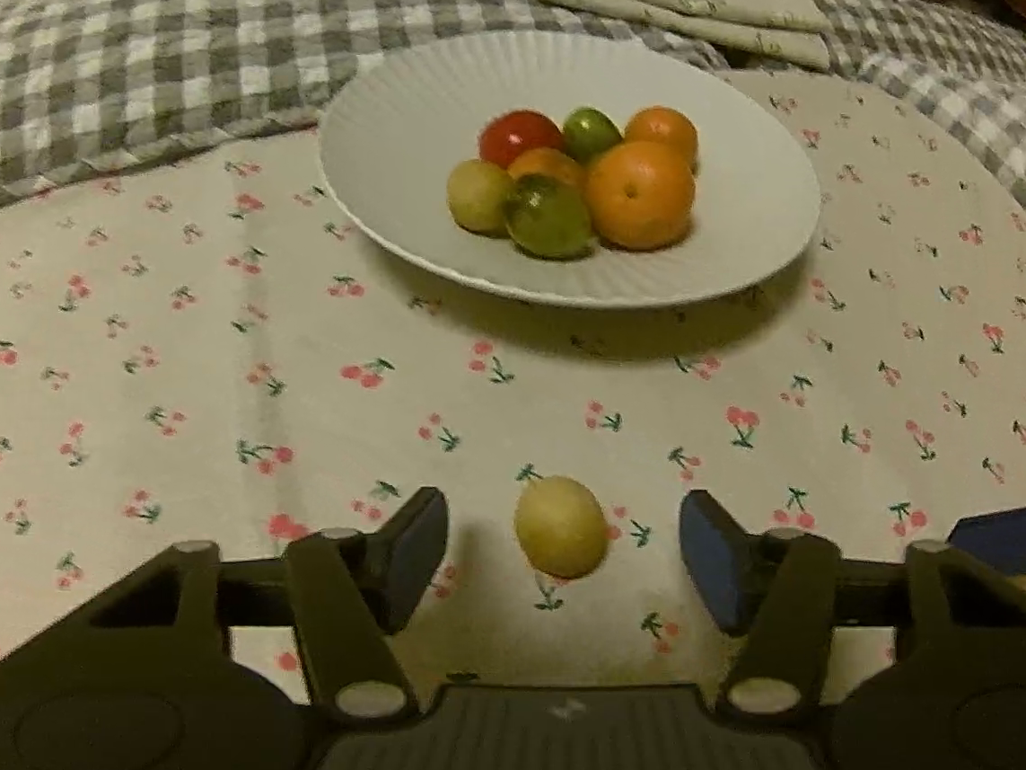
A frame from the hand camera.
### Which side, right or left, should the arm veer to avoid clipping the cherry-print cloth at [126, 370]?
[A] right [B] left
A

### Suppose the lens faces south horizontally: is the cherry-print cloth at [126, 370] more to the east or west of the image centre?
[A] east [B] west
A

